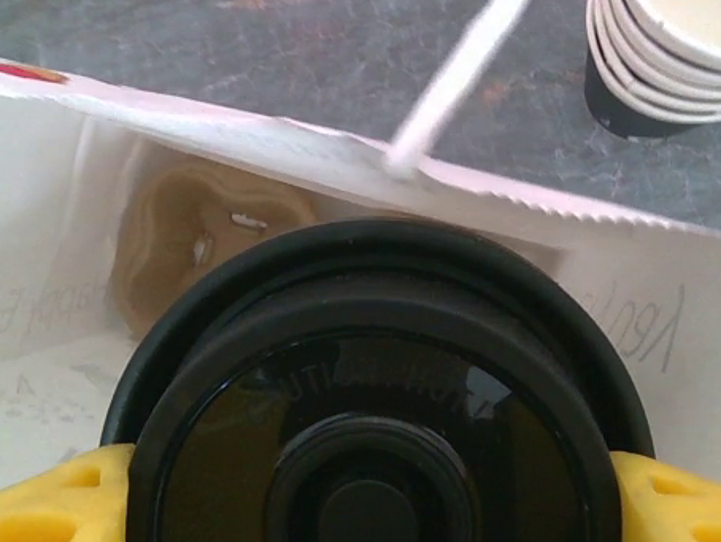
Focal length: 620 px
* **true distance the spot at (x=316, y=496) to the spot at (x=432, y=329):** 3 cm
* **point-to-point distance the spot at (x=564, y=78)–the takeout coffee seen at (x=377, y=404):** 32 cm
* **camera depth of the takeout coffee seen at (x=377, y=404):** 8 cm
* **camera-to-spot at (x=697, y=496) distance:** 8 cm
